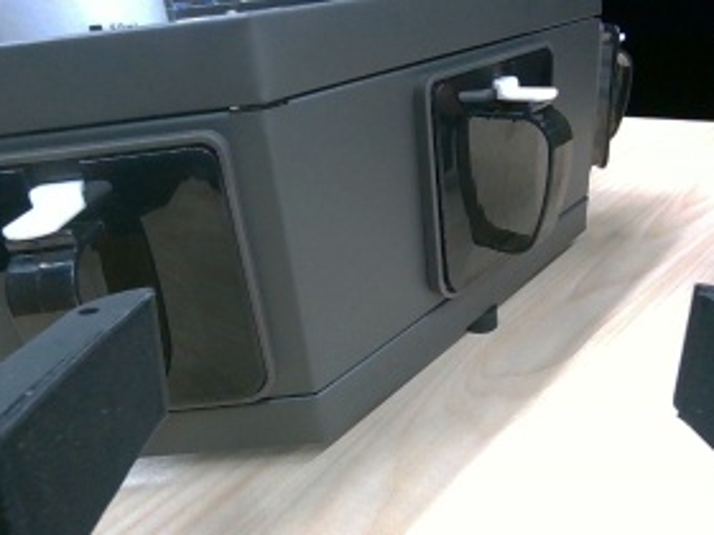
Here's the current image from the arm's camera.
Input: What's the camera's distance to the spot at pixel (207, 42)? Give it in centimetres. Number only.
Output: 12.1
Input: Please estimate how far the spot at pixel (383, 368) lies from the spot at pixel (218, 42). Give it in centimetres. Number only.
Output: 11.5
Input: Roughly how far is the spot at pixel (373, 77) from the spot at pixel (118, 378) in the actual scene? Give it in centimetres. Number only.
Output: 10.5
